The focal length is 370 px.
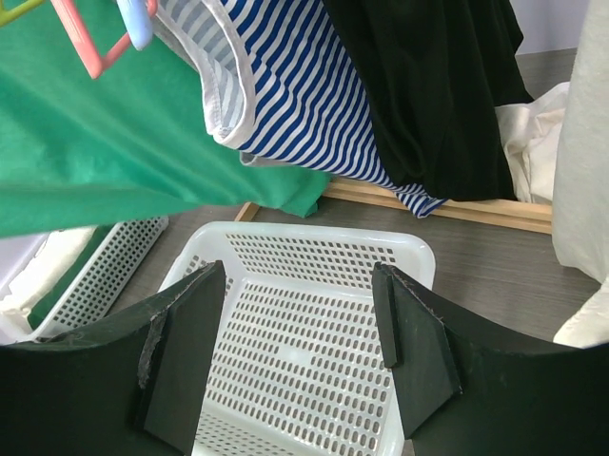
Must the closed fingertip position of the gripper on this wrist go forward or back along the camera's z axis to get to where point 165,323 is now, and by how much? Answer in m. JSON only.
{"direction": "back", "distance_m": 0.059}

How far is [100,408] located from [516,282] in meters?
0.44

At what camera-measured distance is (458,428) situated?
2.84 inches

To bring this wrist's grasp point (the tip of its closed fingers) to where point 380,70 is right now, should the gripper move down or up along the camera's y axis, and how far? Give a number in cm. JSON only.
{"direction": "up", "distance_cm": 12.7}

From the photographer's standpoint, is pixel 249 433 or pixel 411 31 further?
pixel 249 433

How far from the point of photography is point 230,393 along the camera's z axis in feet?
1.58

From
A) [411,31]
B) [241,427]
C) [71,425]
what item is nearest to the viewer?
[71,425]

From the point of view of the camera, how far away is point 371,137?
324mm

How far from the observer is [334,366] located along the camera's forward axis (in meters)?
0.45

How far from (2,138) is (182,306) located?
288 millimetres

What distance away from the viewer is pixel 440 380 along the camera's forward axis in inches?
3.12

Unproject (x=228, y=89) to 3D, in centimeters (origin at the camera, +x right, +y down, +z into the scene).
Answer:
(-4.9, -8.8, 23.7)

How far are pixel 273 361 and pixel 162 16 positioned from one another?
1.338 feet

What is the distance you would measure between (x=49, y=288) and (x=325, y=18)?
0.68 meters

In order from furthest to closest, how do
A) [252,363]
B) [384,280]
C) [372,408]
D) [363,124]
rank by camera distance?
[252,363], [372,408], [363,124], [384,280]

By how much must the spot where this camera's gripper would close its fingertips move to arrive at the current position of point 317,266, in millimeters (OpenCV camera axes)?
(17, 32, 332)

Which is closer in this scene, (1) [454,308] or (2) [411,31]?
(1) [454,308]

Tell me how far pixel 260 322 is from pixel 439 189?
0.994ft

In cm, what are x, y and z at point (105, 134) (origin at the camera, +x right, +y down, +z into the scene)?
(-17.8, -8.3, 32.7)

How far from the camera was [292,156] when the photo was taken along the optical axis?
271mm

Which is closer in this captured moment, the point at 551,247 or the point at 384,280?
the point at 384,280

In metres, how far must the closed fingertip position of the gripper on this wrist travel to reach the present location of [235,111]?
0.14

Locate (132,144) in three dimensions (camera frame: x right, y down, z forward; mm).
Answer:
(-161, -77, 345)

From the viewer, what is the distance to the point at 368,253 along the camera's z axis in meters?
0.42

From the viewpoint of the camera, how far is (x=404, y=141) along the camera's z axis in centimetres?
30.4

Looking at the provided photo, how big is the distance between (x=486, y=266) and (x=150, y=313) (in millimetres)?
427

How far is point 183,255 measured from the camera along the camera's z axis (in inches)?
20.61
